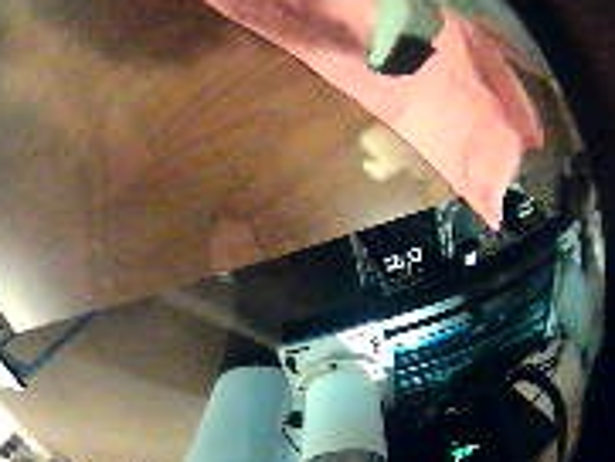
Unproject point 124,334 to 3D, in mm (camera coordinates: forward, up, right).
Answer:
(1094, -590, -979)

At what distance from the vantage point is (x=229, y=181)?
0.646 feet

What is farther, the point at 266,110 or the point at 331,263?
the point at 331,263

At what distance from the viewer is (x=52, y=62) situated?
0.138m

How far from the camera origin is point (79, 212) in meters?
0.184

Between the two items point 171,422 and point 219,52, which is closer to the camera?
point 219,52

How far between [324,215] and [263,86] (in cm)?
10.3

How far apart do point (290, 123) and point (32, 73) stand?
9.96 inches

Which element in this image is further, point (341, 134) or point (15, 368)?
point (15, 368)

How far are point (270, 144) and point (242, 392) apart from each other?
1.025 meters

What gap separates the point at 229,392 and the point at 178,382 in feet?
1.873

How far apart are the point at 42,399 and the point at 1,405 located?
301.2 cm

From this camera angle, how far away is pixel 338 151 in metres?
0.199

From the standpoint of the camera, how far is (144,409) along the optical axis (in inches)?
52.15

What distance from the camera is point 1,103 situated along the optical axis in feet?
0.428

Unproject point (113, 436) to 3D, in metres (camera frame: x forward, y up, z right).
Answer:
(1.515, -2.134, -1.672)

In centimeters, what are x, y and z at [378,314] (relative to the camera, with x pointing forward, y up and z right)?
(31.5, -9.1, 8.9)

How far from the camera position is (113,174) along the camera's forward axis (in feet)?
0.593

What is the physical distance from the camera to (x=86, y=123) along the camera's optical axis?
163 mm

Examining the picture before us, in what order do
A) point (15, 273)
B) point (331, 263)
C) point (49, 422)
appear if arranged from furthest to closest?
1. point (49, 422)
2. point (331, 263)
3. point (15, 273)

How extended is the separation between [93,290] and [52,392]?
2.873 meters

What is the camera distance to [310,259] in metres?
1.015

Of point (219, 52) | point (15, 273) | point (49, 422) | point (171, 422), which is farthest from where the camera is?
point (49, 422)
